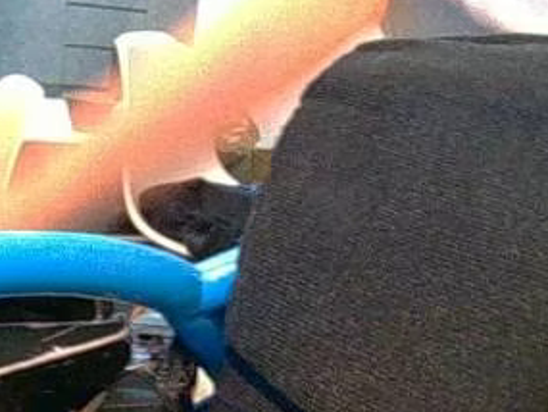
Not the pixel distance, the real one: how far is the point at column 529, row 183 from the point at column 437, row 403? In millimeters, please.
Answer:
23 mm
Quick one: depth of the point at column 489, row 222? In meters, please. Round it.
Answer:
0.07 m
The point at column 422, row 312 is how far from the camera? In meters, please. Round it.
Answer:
0.07 m
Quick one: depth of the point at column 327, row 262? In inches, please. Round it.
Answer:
3 in
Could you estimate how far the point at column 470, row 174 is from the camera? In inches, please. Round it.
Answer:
3 in
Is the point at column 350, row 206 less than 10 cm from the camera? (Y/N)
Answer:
Y
